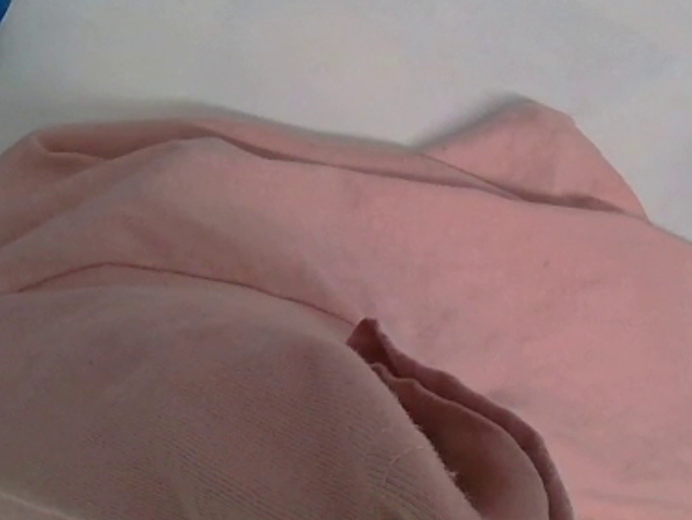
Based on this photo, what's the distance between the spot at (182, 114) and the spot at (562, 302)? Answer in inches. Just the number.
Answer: 7.6
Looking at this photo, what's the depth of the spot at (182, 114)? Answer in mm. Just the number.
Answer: 315
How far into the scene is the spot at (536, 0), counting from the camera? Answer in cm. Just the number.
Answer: 43.8
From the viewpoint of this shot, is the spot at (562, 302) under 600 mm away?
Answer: Yes.
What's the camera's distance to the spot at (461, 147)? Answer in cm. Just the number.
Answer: 36.2
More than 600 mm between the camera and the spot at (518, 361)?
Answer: No.
